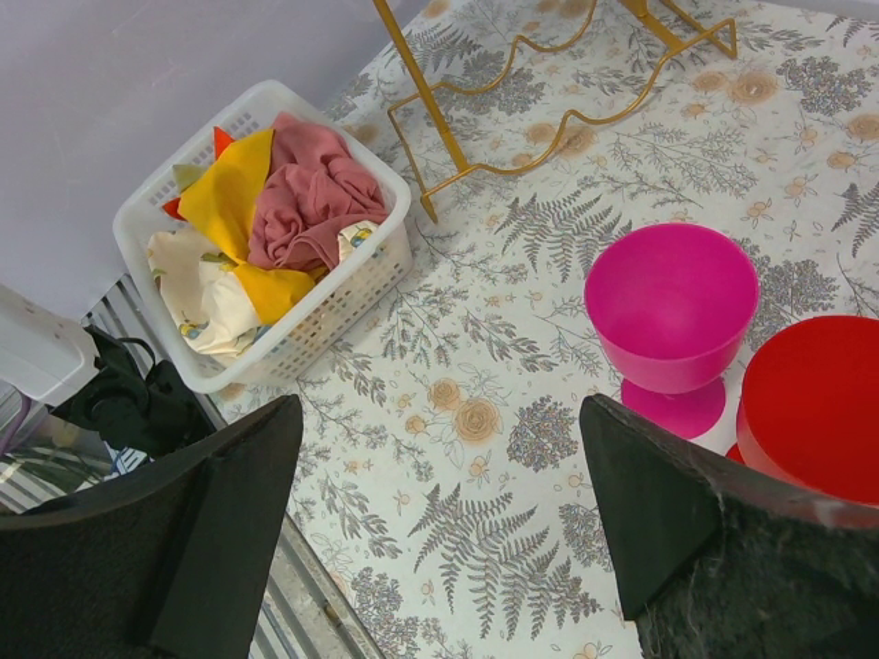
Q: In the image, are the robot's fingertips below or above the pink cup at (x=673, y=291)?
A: Below.
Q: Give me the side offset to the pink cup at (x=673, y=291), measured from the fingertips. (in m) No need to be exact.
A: 0.15 metres right.
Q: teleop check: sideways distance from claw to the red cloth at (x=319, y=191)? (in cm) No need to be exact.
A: 12 centimetres left.
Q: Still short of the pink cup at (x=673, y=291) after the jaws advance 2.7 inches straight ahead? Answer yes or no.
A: Yes.
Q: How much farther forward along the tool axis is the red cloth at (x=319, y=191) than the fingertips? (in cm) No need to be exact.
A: 35 centimetres.
